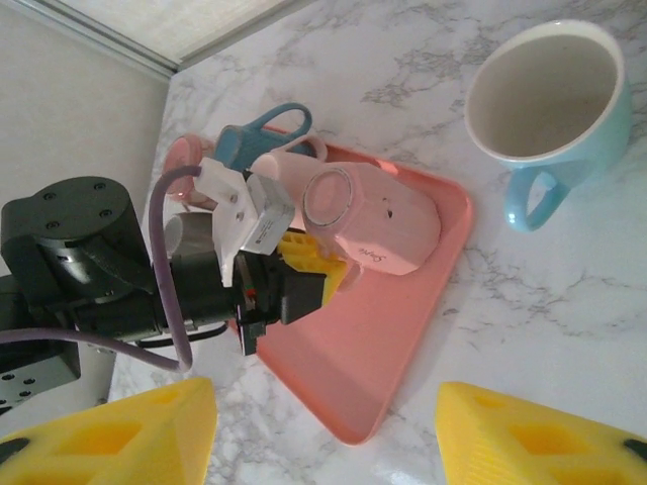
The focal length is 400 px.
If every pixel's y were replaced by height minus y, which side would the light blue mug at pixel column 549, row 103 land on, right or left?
right

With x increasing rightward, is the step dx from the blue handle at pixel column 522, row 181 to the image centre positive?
no

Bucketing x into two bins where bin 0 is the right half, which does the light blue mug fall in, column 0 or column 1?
column 0

